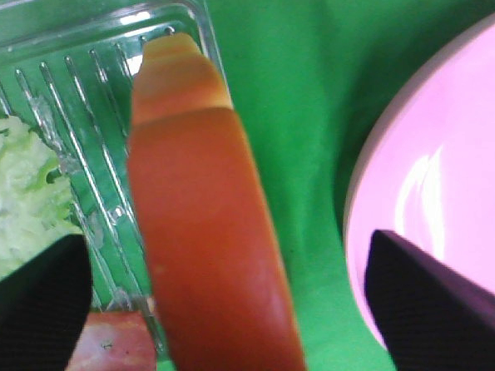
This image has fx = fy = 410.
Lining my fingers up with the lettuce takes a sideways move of 0.096 meters left.
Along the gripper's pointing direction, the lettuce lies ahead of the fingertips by 0.071 meters.
